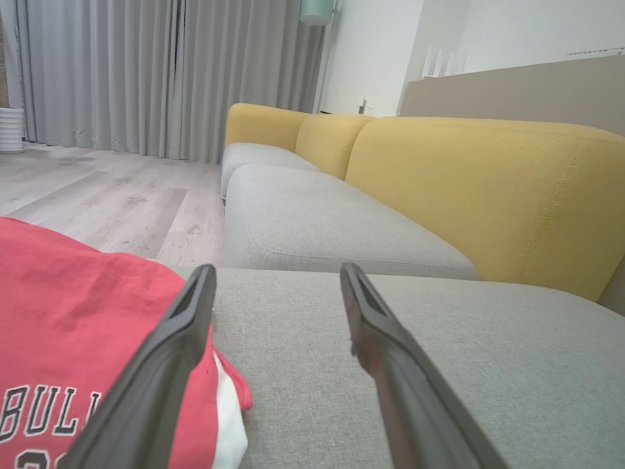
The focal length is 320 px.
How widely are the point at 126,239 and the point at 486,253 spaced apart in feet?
4.215

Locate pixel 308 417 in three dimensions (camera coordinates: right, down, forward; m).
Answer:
(-0.002, 0.129, 0.219)

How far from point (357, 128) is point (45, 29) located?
3.130 metres

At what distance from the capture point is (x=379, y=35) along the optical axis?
85.55 inches

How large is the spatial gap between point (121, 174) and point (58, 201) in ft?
2.816

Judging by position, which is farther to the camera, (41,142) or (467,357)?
(41,142)

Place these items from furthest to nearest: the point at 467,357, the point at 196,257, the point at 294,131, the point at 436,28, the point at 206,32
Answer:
1. the point at 206,32
2. the point at 294,131
3. the point at 436,28
4. the point at 196,257
5. the point at 467,357

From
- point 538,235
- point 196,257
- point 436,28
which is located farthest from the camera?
point 436,28

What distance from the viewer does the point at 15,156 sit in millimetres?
2215

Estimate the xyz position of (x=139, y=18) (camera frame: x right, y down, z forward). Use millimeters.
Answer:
(-1616, -2038, 2844)

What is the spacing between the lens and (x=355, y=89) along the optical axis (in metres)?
2.477

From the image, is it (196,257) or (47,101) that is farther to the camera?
(47,101)

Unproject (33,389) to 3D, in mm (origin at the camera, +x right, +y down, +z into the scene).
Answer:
(-137, 76, 135)

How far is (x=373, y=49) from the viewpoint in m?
2.244

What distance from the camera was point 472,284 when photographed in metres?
0.555

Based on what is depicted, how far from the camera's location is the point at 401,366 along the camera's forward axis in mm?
73

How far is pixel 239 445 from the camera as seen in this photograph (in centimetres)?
16.7

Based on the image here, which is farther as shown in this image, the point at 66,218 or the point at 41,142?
the point at 41,142

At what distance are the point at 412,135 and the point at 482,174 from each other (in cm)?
41.4

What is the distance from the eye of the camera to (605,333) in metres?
0.479

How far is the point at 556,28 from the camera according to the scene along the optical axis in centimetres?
134.1

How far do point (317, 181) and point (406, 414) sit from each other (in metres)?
1.238

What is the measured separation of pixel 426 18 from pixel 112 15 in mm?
2790
